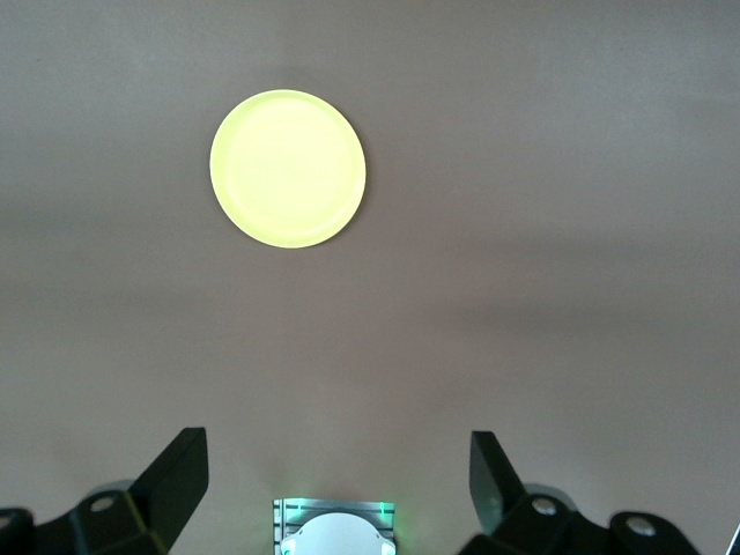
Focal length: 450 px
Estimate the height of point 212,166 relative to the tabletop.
approx. 1.5cm

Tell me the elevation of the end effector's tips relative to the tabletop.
approx. 42.8cm

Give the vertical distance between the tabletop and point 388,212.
approx. 0.0cm

